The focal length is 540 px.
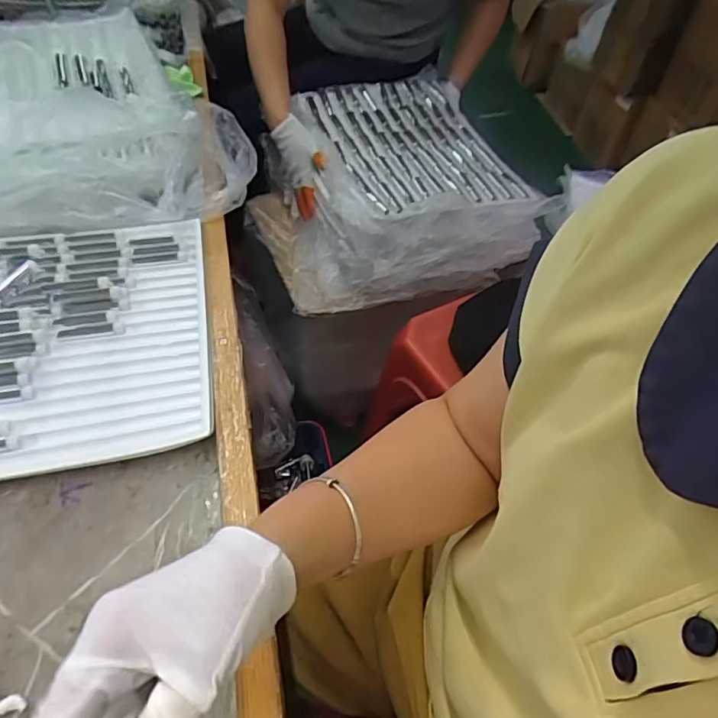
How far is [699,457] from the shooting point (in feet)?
0.602

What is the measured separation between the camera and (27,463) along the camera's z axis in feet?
1.442

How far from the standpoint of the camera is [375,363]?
108.2cm

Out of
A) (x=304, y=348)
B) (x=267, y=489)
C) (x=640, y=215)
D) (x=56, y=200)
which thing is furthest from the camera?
(x=267, y=489)

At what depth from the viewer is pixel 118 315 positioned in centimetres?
55.4

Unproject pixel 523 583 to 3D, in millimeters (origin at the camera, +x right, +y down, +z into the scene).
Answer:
(81, 110, 263)

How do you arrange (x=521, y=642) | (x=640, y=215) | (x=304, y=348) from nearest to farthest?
(x=640, y=215)
(x=521, y=642)
(x=304, y=348)

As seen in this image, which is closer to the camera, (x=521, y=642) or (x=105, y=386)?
(x=521, y=642)

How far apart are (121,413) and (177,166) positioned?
331 millimetres

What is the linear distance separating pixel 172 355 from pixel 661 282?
0.436 m

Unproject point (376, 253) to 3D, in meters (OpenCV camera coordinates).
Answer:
(0.028, -0.165, 0.834)

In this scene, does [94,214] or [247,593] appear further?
[94,214]

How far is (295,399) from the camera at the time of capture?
1.131 m

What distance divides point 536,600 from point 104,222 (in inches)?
24.05

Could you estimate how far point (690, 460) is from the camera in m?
0.186

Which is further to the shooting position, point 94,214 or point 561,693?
point 94,214

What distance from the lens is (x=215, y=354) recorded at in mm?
530

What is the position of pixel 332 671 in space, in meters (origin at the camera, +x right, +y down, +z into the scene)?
(-0.024, 0.288, 0.493)

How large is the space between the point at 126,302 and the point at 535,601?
19.10 inches

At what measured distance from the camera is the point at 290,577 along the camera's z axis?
269 mm

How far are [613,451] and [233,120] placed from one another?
30.76 inches

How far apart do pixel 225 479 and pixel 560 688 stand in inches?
11.27

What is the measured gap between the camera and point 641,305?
8.96 inches
